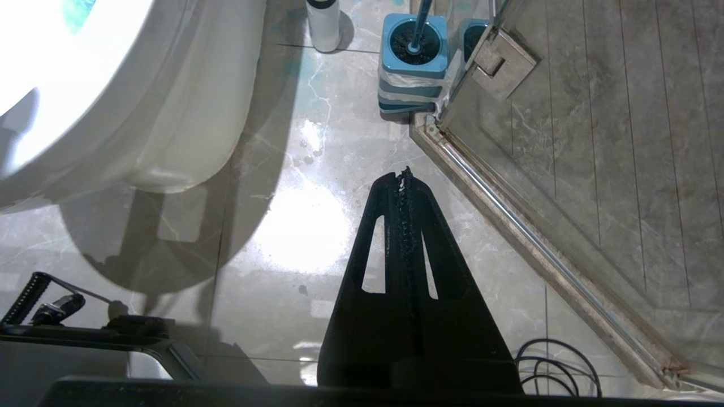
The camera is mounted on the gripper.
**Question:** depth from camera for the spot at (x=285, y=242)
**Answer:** The camera is 65.4 cm from the spot at (x=285, y=242).

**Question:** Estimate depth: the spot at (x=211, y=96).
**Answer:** About 58.8 cm.

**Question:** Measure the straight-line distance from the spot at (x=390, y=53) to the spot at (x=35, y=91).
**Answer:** 43.8 cm or so.

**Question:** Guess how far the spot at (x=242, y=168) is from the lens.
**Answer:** Somewhere near 67.8 cm.

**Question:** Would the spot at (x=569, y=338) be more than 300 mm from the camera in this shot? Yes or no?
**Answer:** Yes.

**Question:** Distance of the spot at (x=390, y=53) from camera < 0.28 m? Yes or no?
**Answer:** No.

